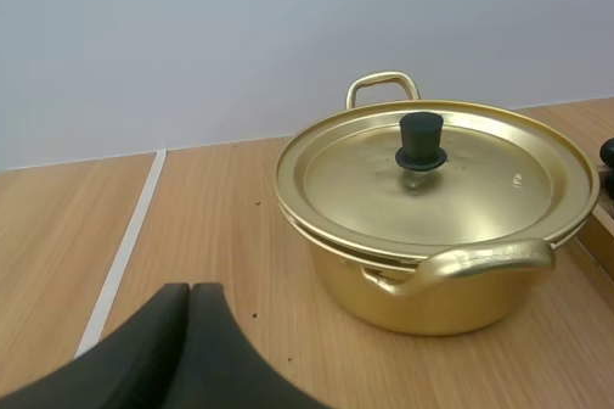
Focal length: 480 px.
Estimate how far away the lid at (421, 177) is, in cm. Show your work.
Actual size ≈ 16.9 cm
Endpoints: (297, 136), (574, 228)
Apparent size = √((574 - 297)² + (228 - 136)²) = 292 px
Distance = focal length × actual size / apparent size = 480 × 16.9 / 292 = 27.8 cm
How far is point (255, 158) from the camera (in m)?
0.46
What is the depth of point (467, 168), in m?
0.26
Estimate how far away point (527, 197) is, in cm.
23.6
